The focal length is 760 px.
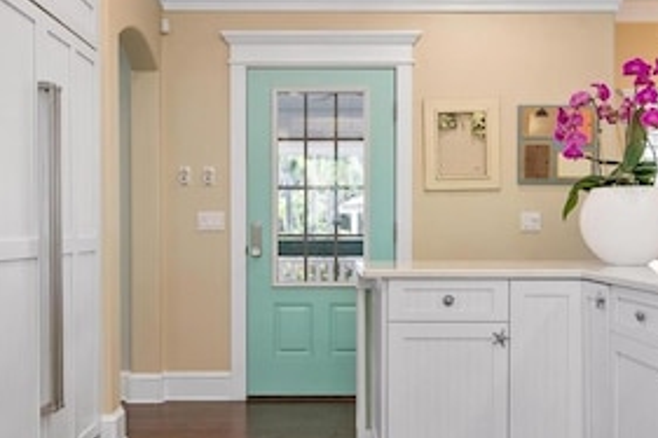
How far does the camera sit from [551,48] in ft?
16.1

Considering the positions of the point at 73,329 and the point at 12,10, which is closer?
the point at 12,10

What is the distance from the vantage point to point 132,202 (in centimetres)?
473

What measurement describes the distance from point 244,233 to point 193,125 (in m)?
0.76

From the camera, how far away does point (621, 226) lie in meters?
2.93

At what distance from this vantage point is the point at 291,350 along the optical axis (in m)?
4.86

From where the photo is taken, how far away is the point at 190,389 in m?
4.77

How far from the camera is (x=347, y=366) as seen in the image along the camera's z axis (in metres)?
4.87

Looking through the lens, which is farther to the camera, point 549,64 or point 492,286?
point 549,64

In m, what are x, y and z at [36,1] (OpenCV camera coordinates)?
(-1.08, -0.80, 2.77)

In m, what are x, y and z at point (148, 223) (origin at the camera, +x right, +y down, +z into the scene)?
(-1.13, 0.03, 4.71)

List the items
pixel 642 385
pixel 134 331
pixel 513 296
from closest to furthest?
pixel 642 385, pixel 513 296, pixel 134 331

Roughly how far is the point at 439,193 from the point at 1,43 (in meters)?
3.04

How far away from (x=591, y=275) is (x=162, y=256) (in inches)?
112

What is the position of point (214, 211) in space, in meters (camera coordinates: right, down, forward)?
(-0.74, -0.04, 4.82)

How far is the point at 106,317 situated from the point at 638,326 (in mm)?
2347

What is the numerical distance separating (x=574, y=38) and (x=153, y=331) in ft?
10.7

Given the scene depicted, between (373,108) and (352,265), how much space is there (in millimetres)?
1021

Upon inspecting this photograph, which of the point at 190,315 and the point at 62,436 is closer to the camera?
the point at 62,436

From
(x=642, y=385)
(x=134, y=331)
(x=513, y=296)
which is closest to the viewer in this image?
(x=642, y=385)

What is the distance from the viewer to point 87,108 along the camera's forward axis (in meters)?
3.37

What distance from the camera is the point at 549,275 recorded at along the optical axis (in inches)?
113

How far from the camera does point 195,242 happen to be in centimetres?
482
